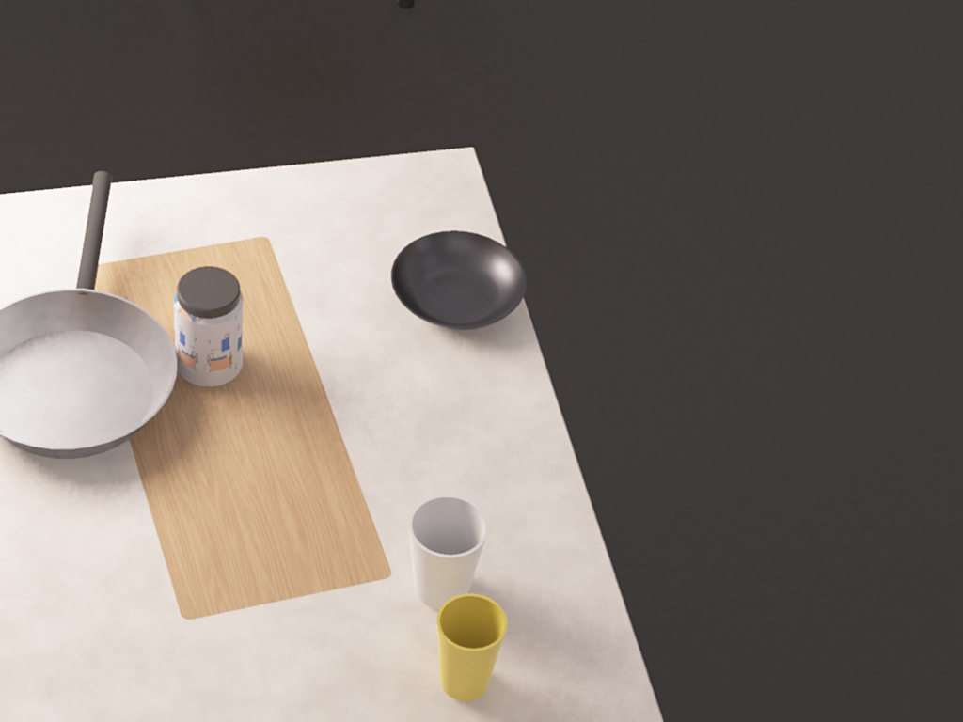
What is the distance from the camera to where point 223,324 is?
2.71 meters

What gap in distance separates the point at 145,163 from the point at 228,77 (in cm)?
25.3

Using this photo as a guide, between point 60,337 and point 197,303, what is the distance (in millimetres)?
209

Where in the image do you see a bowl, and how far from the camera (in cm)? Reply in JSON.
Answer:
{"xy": [458, 279], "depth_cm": 293.0}

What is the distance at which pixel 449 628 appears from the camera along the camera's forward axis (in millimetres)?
2512

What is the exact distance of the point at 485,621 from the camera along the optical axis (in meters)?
2.51

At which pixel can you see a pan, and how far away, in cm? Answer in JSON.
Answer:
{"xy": [81, 360], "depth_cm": 279.7}

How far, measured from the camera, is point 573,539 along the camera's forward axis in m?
2.69

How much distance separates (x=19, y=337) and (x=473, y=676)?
0.70m

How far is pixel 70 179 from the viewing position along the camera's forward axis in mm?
3992

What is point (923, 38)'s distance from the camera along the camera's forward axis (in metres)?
4.40

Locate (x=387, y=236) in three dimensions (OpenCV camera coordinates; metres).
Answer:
(-0.113, -0.150, 2.976)

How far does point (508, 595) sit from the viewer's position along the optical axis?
262.7 cm

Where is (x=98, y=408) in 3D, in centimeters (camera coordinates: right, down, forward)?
(-42.7, 5.3, 275.1)

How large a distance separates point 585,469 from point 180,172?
87.4cm

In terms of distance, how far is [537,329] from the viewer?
384.9 cm

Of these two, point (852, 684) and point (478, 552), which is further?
point (852, 684)

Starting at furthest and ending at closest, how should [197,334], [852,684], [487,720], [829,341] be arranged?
[829,341]
[852,684]
[197,334]
[487,720]

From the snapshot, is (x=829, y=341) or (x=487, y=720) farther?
(x=829, y=341)
